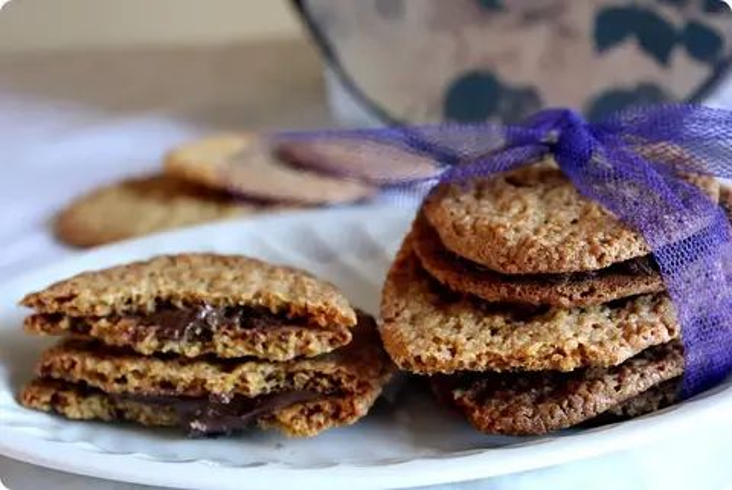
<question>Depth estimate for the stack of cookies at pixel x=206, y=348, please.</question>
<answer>28.7cm</answer>
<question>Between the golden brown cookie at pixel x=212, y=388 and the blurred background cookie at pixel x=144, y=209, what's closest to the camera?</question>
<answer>The golden brown cookie</answer>
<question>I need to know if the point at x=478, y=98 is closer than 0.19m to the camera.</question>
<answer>No</answer>
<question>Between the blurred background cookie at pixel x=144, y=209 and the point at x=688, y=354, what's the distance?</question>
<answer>19.5cm</answer>
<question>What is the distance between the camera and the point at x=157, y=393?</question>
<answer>28.9cm</answer>
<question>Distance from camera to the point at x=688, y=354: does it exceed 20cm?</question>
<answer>Yes</answer>
